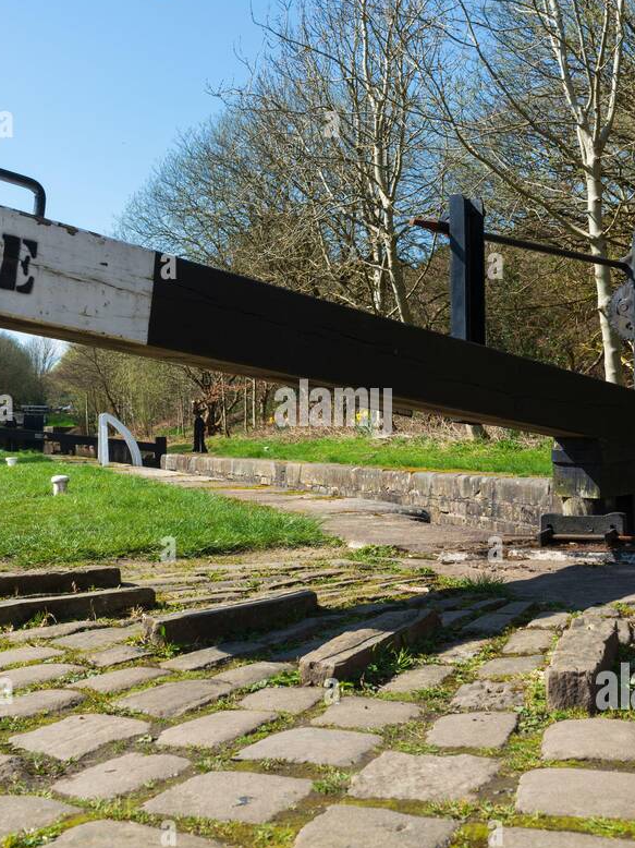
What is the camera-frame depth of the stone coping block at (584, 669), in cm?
269.5
